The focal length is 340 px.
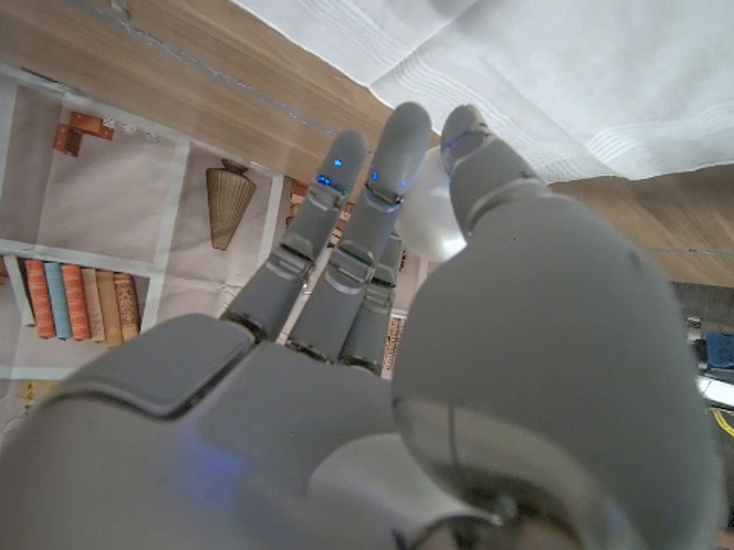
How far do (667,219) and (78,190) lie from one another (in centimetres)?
73.8

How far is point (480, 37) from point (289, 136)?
28.2 centimetres

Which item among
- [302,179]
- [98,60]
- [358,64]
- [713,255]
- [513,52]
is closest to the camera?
[513,52]

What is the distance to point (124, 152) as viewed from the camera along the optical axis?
1.667ft

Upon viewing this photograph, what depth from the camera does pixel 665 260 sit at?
1.643 ft

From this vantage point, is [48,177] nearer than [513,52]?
No

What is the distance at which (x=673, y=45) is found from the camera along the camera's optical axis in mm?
166

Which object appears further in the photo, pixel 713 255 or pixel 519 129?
pixel 713 255

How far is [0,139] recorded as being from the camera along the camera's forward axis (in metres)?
0.45

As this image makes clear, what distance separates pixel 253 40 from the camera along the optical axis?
0.26 metres

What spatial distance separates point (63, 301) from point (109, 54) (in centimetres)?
33.0

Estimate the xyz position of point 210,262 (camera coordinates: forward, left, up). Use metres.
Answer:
(0.571, 0.259, 0.019)

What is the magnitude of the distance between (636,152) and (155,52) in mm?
411

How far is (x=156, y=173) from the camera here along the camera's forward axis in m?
0.53

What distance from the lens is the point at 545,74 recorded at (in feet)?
0.68

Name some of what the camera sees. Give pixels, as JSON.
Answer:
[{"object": "toy egg", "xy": [425, 229]}]

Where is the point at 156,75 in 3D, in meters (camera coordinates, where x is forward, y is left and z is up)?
(0.360, 0.215, 0.188)

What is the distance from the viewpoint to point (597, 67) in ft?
0.63
